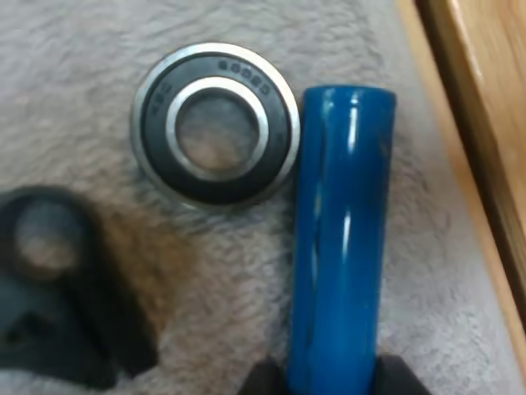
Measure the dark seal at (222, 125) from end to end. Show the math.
True size: about 3.0 cm
Endpoints: (131, 121), (299, 129)
Apparent size = sqrt((299 - 131)^2 + (129 - 121)^2) = 168 px
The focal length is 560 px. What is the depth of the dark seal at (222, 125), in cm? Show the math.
Depth = focal length * true size / apparent size = 560 * 3.0 / 168 = 10.0 cm
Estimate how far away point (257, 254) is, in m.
0.108
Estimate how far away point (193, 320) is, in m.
0.108
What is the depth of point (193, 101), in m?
0.102
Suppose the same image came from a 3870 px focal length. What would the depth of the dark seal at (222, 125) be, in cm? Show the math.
Depth = focal length * true size / apparent size = 3870 * 3.0 / 168 = 69.1 cm
